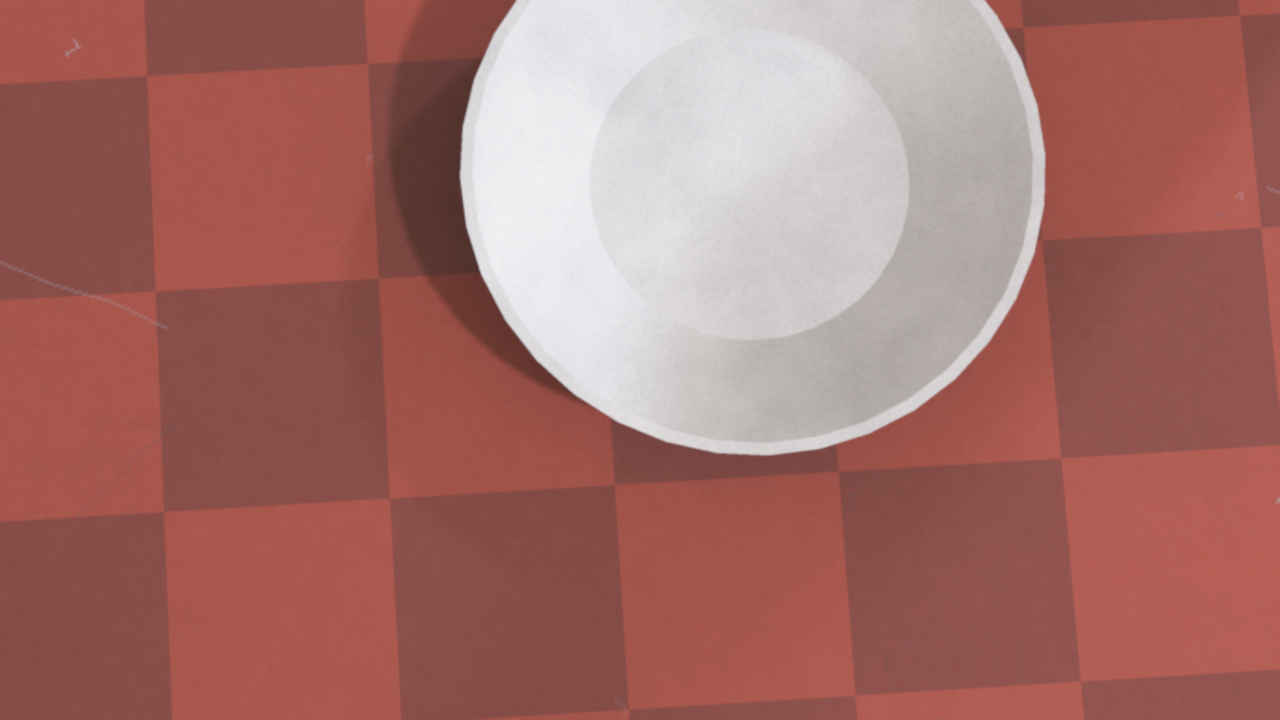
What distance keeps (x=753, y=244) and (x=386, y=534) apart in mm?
116

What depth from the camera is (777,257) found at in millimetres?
857

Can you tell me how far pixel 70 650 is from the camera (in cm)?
83.8

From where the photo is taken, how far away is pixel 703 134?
2.829 ft

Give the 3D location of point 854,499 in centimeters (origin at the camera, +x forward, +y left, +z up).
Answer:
(85.0, -5.3, -3.4)

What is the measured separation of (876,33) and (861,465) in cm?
10.9

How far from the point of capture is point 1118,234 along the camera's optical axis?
0.864 m

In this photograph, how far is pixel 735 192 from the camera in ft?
2.821

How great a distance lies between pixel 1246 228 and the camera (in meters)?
0.865

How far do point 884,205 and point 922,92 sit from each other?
3.0 centimetres

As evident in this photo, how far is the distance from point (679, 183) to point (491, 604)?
115 millimetres

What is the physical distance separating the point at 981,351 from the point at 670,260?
3.18 inches

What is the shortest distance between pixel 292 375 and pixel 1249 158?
24.7 centimetres

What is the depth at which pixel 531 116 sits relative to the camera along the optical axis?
0.852 meters

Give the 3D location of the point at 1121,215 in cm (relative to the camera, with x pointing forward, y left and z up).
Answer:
(86.5, -12.1, 3.6)

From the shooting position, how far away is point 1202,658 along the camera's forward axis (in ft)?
2.771

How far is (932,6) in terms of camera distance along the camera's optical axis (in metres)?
0.856

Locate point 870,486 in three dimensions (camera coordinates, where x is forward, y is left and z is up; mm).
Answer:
(851, -57, -31)
